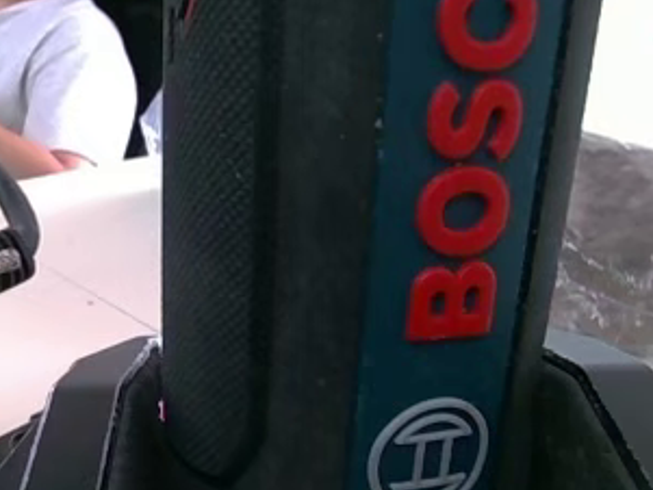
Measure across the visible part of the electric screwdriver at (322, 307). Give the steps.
Real span ≈ 3.3 cm
Opposite edges: (163, 305), (545, 311)
Apparent span = √((545 - 163)² + (311 - 305)²) = 382 px
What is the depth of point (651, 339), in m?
0.430
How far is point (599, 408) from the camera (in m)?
0.073
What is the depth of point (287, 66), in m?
0.063
